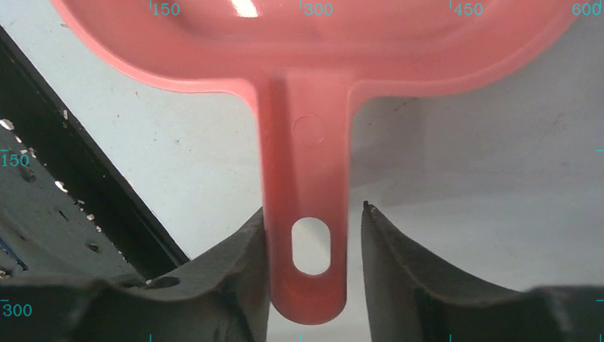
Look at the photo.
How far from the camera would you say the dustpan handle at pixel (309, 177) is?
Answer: About 0.11 m.
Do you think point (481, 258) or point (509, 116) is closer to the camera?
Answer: Point (509, 116).
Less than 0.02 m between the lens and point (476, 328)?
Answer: No.
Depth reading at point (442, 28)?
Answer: About 0.11 m.
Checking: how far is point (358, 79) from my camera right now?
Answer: About 0.09 m.
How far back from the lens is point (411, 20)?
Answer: About 0.11 m.
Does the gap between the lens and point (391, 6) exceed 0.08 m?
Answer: Yes.
